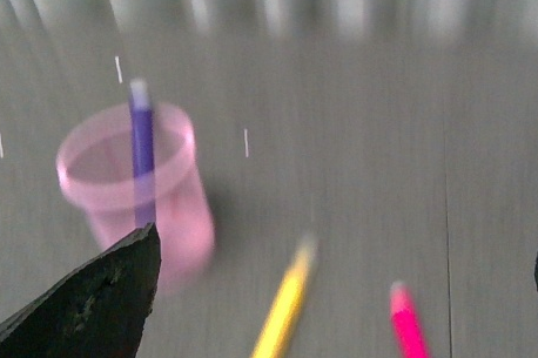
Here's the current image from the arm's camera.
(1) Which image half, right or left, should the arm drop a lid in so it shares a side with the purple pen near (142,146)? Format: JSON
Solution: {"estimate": "left"}
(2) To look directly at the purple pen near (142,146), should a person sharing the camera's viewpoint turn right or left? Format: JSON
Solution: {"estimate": "left"}
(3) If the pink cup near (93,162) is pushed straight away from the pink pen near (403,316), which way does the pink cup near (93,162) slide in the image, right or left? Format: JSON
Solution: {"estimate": "left"}
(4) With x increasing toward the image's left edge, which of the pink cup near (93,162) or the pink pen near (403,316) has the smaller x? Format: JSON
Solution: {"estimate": "the pink pen"}
